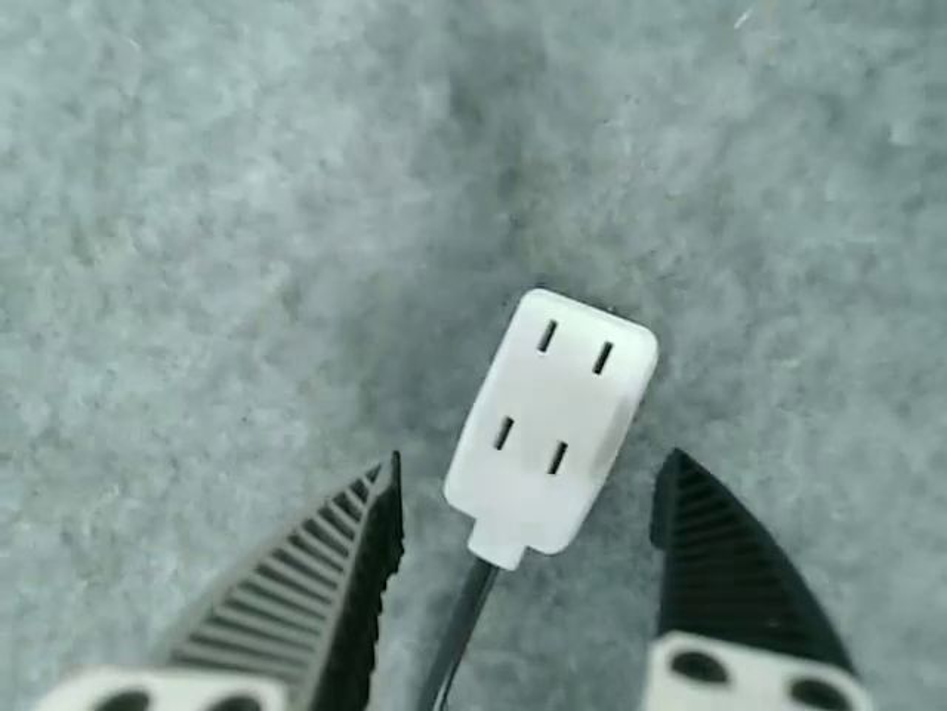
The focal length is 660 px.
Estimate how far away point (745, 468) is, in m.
0.143
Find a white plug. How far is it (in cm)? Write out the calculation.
Location: (554, 408)
Endpoints: (487, 560), (598, 309)
Size in pixels = sqrt((598 - 487)^2 + (560 - 309)^2) = 274 px
Physical size: about 5.8 cm
Depth = focal length * physical size / size in pixels = 660 * 5.8 / 274 = 14.0 cm
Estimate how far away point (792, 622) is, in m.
0.079
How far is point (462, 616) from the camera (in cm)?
14.9
